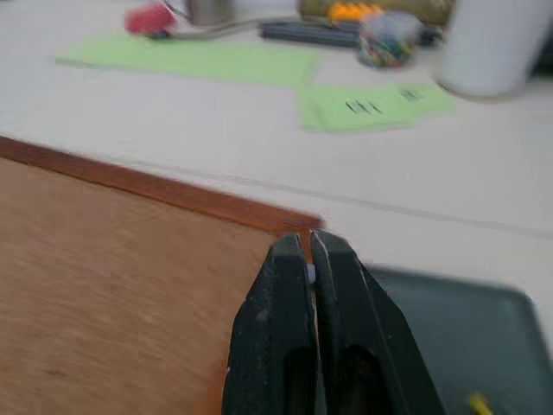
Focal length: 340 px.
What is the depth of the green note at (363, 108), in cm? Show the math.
True size ≈ 9.2 cm
Edges: (302, 109), (406, 108)
Apparent size = √((406 − 302)² + (109 − 108)²) = 104 px
Distance = focal length × true size ÷ apparent size = 340 × 9.2 ÷ 104 = 30.1 cm
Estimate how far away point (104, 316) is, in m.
0.147
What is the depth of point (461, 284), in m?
0.162
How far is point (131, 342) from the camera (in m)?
0.138
